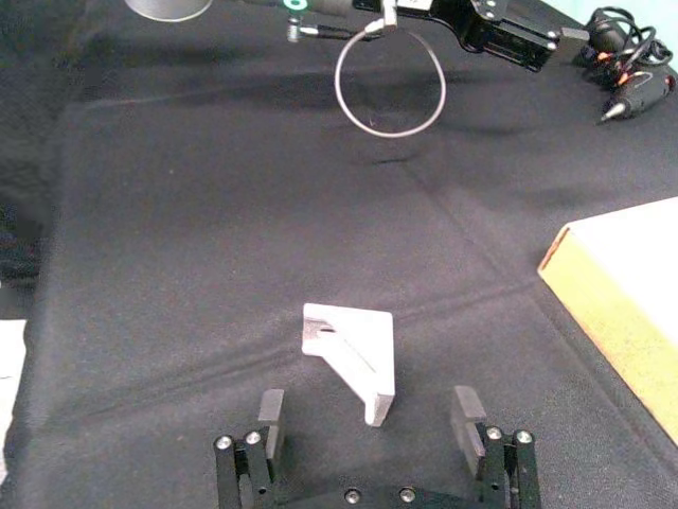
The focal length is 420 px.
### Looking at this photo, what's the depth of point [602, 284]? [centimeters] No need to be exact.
Estimated at 21 centimeters.

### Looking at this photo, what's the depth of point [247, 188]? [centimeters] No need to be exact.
Estimated at 28 centimeters.

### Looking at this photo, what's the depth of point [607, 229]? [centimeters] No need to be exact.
Estimated at 23 centimeters.

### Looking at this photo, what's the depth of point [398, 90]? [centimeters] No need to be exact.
Estimated at 38 centimeters.

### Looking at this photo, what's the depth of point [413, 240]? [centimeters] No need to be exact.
Estimated at 26 centimeters.

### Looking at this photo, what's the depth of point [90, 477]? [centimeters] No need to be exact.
Estimated at 17 centimeters.

